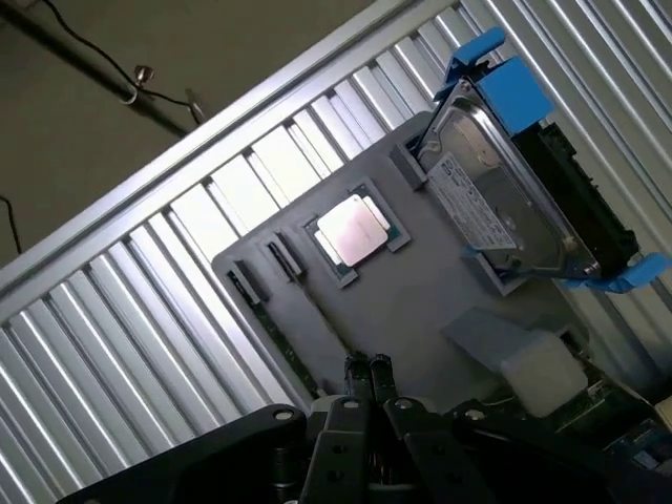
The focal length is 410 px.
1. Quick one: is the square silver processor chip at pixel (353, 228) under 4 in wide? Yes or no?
yes
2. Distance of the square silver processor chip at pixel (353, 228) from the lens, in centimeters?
About 29.8 cm.
